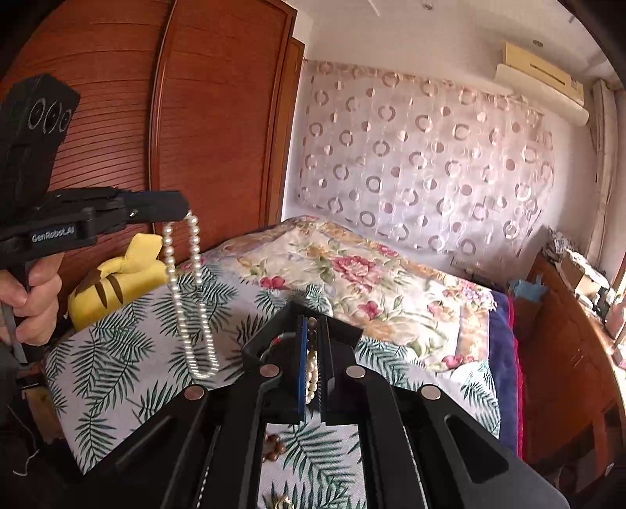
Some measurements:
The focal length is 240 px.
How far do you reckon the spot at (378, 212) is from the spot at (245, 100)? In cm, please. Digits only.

145.8

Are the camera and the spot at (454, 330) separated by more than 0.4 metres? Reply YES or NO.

YES.

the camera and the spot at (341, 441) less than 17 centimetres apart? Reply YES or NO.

NO.

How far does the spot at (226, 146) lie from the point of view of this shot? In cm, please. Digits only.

101.4

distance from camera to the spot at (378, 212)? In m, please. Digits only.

2.040

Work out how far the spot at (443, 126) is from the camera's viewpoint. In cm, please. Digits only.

146.2

